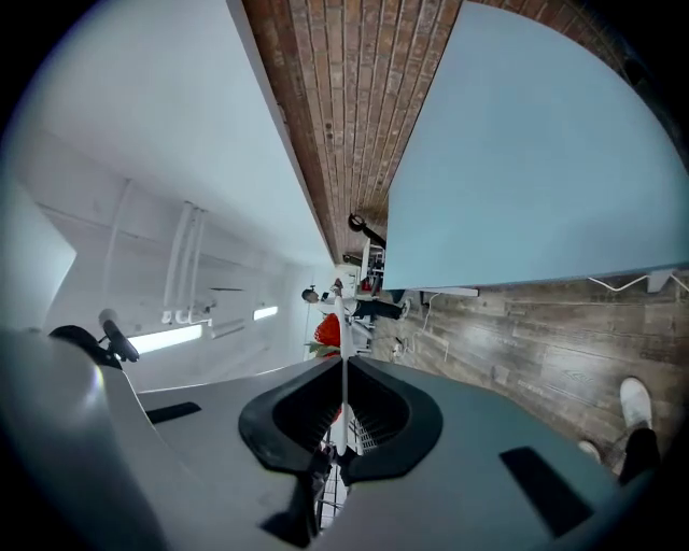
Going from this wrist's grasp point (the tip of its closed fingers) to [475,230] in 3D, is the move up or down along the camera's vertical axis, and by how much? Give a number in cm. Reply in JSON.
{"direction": "up", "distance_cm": 14.6}

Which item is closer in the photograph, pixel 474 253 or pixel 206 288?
pixel 474 253

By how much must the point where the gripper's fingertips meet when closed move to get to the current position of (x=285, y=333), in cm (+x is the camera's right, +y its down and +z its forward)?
(-187.2, 176.1, 463.1)

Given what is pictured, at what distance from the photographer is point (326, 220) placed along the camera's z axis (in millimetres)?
1933

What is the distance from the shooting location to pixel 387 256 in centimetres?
108.1

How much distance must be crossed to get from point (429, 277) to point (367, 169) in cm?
90.5

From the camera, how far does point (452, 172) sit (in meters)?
0.355

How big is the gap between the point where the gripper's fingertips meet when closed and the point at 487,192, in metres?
0.384

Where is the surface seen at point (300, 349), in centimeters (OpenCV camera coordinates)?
(-140.4, 231.0, 469.5)

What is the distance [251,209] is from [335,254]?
2.547 meters

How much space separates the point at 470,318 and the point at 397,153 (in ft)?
4.118

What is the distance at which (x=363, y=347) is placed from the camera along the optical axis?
4.568m

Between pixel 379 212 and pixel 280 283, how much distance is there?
3900 millimetres

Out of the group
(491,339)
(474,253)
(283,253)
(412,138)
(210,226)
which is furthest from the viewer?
(283,253)

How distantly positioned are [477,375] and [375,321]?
11.748 ft

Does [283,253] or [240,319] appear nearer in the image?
[240,319]

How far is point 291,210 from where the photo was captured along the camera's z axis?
145.8 cm

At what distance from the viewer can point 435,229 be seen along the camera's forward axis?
45.2cm

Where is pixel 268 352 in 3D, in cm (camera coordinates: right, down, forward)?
(-252.5, 252.8, 471.1)

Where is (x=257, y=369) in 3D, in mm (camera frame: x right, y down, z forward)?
(-2554, 2744, 3976)

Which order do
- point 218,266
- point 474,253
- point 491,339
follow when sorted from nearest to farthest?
point 474,253 < point 491,339 < point 218,266

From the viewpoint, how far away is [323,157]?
3.033 feet

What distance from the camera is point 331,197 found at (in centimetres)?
141.6

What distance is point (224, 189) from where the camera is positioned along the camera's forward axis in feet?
3.551

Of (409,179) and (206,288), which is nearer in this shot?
(409,179)

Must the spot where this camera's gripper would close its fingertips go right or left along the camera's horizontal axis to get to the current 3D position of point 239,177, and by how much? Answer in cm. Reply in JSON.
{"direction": "left", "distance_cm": 75.4}

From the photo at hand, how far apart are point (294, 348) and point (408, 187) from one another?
519.3cm
